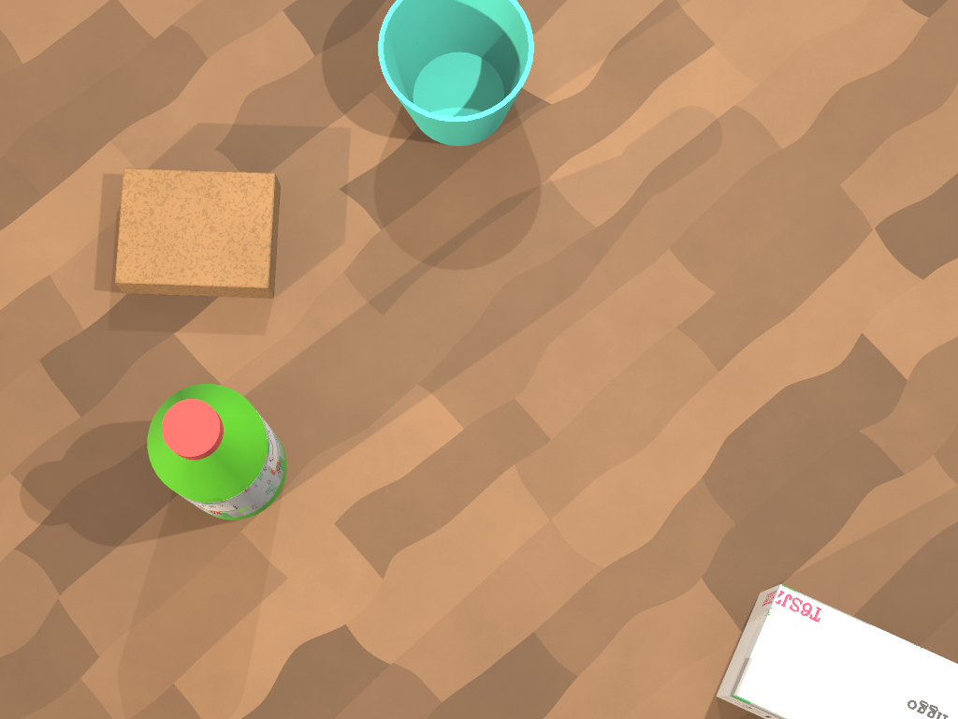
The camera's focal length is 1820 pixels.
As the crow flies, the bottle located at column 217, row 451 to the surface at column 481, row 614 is 21.1 centimeters.
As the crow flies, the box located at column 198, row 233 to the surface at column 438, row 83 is 17.7 centimeters.
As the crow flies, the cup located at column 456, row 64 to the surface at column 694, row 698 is 41.3 centimeters.
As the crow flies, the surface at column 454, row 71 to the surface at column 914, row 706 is 46.8 centimeters.
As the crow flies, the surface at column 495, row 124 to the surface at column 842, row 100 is 22.0 centimeters.
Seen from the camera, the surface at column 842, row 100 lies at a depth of 113.1 centimeters.
